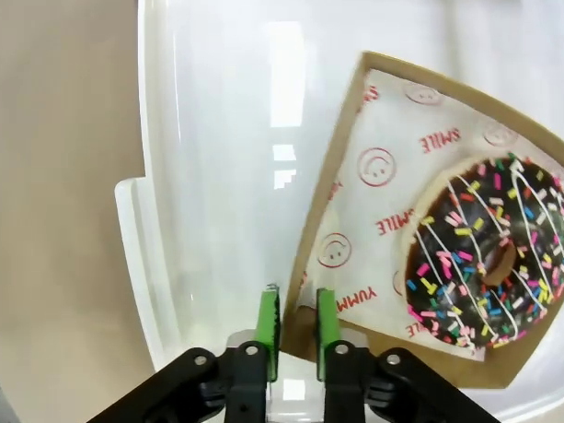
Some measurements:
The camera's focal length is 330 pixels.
which one is more distant the point at (x=234, y=412) or the chocolate sprinkled donut at (x=447, y=257)
Answer:
chocolate sprinkled donut at (x=447, y=257)
How far is the brown cardboard boat at (x=363, y=167) away from the chocolate sprinkled donut at (x=447, y=257), in m?
Answer:
0.055
What's the depth of the brown cardboard boat at (x=363, y=167) in this frame, in m?
Answer:
0.149
